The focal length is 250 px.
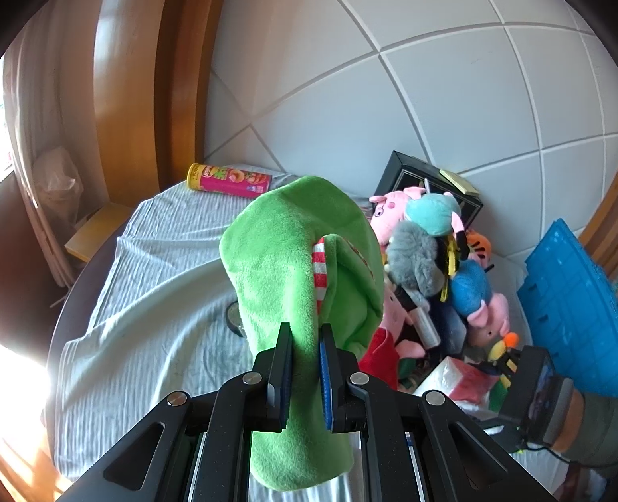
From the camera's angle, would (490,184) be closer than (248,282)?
No

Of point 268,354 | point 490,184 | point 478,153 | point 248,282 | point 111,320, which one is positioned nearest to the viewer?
point 268,354

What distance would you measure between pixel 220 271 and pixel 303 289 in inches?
13.54

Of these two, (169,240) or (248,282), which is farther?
(169,240)

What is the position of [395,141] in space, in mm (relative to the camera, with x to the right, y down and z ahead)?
(249, -320, 635)

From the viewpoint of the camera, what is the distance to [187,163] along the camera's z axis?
2.185 ft

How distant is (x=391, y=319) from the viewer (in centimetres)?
32.1

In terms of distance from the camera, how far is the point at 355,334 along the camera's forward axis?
156mm

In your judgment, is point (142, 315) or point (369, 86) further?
point (369, 86)

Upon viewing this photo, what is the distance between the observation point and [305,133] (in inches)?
26.37

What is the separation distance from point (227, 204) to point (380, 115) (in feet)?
1.57

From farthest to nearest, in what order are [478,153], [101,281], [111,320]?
[478,153] → [101,281] → [111,320]

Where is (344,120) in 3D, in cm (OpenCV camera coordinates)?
(10.0, -37.2, 62.4)

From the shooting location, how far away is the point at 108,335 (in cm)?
26.5

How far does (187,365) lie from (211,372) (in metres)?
0.04

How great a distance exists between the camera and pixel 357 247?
0.18 meters

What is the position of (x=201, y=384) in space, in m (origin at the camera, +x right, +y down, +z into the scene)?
(-0.150, 0.183, 0.282)

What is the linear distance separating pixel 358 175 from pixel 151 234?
597mm

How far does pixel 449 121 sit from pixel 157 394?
2.903 ft

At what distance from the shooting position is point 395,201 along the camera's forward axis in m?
0.48

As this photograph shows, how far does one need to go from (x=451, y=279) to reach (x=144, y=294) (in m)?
0.55

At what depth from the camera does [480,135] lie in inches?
21.42

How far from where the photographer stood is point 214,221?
0.52 metres
